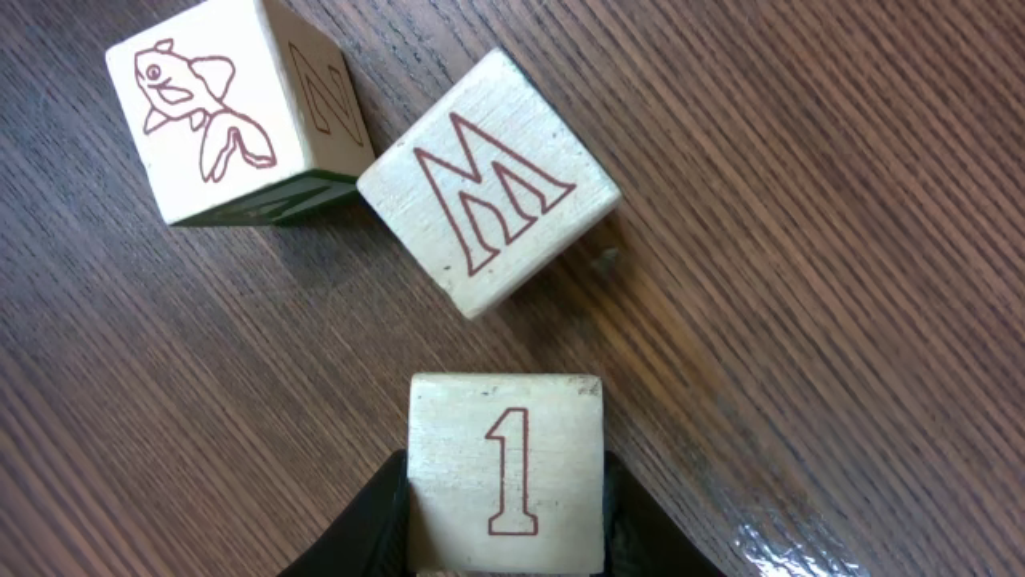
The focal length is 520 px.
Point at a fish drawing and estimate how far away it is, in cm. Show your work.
Pixel: (225, 111)
Opposite edges: (161, 40), (224, 172)
Span in pixels = √((224 − 161)² + (172 − 40)²) = 146 px
Real span ≈ 2.4 cm
Distance from the camera = focal length × real span / span in pixels = 520 × 2.4 / 146 = 8.5 cm
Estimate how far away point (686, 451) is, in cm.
10.8
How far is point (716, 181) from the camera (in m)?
0.101
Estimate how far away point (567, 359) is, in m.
0.109
